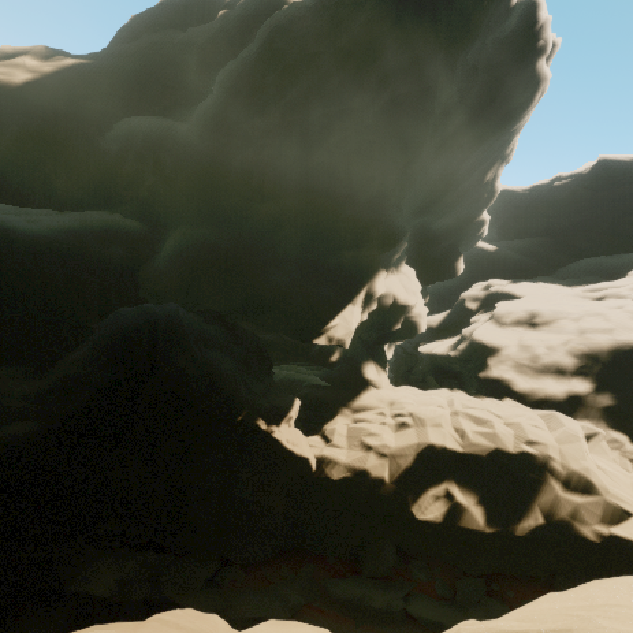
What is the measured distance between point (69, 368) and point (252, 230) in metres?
10.3

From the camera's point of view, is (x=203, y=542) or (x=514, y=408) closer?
(x=203, y=542)

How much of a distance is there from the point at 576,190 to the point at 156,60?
43947mm

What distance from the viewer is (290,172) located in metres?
24.3

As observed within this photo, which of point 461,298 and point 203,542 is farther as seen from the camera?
point 461,298

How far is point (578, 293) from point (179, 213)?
27744 millimetres

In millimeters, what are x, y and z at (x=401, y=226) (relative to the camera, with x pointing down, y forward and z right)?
(-4406, 21909, 4226)

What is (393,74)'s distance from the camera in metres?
22.9

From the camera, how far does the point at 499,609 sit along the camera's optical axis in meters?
14.9

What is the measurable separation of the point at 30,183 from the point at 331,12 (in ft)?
70.3

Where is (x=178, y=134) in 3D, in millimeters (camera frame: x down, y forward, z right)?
(-10298, 25957, -7869)

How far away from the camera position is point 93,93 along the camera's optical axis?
30834mm

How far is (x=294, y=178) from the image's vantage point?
79.0ft

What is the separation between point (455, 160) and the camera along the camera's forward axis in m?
29.8

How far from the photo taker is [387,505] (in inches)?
653

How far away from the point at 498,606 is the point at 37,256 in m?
22.6

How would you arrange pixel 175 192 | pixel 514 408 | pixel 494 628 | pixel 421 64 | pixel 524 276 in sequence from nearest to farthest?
pixel 494 628, pixel 514 408, pixel 421 64, pixel 175 192, pixel 524 276

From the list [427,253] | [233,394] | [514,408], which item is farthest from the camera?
[427,253]

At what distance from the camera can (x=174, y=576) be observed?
16.2 metres

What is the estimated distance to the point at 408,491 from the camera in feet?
55.1

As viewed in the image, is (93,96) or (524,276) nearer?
(93,96)

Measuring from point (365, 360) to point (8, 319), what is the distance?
15.4 m

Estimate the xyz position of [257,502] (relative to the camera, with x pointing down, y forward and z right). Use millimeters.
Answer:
(7274, 16681, -2279)
